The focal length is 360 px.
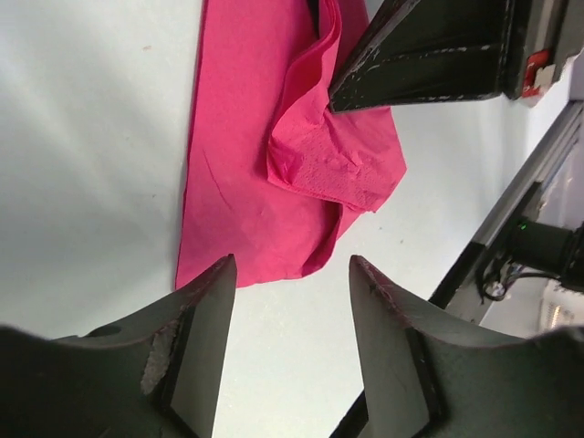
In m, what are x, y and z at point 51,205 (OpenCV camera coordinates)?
(-0.084, -0.006, 0.122)

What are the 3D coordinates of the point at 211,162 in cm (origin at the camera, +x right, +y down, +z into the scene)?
(-3.7, -2.6, 15.8)

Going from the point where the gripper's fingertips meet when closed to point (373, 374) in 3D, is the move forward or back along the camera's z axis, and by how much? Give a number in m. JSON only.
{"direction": "back", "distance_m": 0.044}

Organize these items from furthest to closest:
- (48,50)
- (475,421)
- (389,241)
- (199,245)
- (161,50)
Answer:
1. (389,241)
2. (199,245)
3. (161,50)
4. (48,50)
5. (475,421)

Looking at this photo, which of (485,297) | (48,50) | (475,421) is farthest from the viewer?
(485,297)

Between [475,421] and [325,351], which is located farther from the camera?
[325,351]

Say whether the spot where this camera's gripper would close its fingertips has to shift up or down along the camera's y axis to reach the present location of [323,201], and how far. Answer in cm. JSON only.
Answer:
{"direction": "up", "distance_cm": 3.0}

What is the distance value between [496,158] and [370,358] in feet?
1.23

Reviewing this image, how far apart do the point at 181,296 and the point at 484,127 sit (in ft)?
1.16

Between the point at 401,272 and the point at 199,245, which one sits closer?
the point at 199,245

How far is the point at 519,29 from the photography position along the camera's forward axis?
0.15 meters

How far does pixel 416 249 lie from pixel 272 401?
0.582 ft

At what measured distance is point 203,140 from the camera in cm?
15.4

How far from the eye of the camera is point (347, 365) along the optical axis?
0.939ft

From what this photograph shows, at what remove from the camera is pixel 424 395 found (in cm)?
6.4

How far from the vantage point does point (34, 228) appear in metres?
0.12

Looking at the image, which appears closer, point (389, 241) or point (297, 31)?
point (297, 31)

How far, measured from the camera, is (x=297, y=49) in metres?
0.17

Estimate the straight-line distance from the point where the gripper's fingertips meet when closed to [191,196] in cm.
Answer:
5.3

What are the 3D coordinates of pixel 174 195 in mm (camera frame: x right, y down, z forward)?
(-52, -11, 152)

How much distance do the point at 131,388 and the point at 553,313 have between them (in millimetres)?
953

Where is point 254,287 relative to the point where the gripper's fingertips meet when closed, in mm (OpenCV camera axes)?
(-21, 18, 46)

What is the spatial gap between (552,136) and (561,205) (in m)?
0.22

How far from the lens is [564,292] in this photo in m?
0.74

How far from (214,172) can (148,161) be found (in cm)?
3.0

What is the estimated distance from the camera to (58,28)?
11.2cm

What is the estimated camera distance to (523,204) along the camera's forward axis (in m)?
0.48
